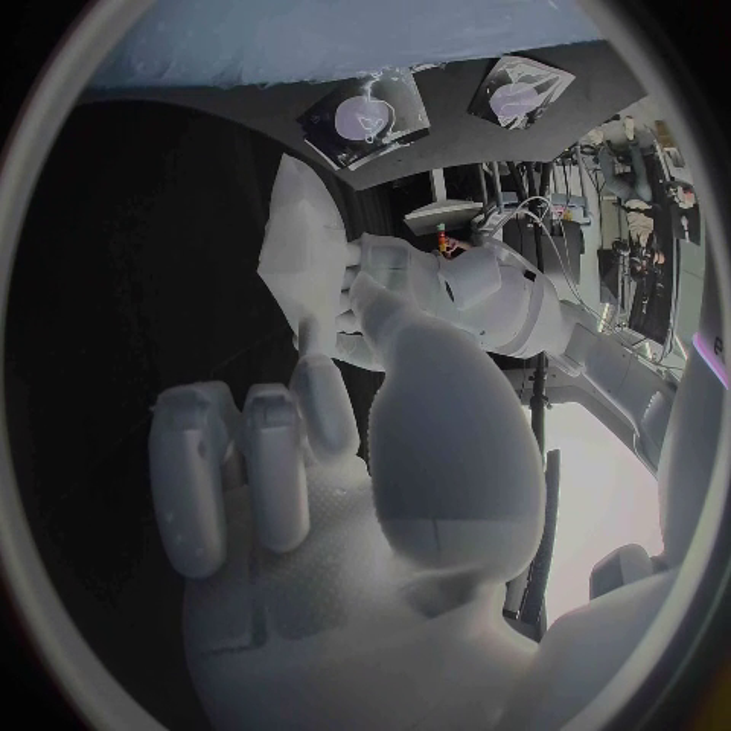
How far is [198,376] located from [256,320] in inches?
9.23

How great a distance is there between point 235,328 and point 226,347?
5.5 centimetres

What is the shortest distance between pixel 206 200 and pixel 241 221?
0.420ft

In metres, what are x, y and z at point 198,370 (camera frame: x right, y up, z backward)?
(-0.388, -0.013, -0.402)

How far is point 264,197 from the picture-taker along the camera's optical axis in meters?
0.581

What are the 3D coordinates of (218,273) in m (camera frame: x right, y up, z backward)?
(-0.379, 0.196, -0.451)

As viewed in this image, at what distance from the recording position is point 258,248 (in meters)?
0.573

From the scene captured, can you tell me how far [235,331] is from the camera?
0.508 m

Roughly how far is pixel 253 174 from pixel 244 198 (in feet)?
0.323

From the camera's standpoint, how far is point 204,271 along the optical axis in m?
0.412

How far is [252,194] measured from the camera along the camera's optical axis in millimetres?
531

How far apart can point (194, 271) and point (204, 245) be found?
67 mm

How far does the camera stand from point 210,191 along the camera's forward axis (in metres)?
0.395

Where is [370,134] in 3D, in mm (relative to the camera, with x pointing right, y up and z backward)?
(20, 326, -274)

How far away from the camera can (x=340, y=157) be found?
32.6 centimetres

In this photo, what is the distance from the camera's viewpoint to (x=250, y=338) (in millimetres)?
558

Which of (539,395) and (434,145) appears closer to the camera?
(434,145)

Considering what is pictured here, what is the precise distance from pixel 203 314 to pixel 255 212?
1.095 feet

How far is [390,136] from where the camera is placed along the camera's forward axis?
28.5cm
